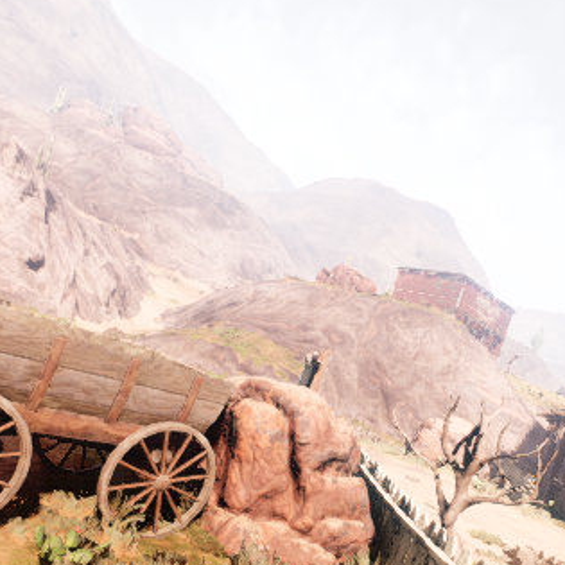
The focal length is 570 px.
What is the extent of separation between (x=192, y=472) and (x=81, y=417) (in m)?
1.87

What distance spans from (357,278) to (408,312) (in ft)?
23.0

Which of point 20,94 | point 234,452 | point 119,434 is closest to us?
point 119,434

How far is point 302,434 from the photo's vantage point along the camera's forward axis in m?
5.72

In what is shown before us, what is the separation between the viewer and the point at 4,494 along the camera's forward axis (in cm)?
443

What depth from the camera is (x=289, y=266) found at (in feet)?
258

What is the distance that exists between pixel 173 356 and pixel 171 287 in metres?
26.7

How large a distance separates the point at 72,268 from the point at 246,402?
33.0 m

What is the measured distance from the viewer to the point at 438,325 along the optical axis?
3536 cm

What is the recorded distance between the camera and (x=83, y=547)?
4602 mm

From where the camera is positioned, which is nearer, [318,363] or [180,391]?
[180,391]

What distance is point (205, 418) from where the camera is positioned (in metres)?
5.66

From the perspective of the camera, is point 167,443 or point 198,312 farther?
point 198,312

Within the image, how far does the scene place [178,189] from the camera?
7136cm

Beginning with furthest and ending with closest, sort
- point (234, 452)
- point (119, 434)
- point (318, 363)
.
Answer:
point (318, 363) → point (234, 452) → point (119, 434)

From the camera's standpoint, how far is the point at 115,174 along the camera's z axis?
2702 inches

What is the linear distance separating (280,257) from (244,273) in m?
9.65

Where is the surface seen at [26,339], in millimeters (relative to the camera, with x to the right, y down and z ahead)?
(-1918, 473, 4556)

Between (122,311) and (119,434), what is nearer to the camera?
(119,434)

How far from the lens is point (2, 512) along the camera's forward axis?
16.2 ft

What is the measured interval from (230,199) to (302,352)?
46.5 m

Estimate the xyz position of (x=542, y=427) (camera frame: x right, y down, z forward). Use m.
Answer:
(16.52, 9.17, 33.96)

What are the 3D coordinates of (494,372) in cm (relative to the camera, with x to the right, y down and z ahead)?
(1299, 551, 3367)
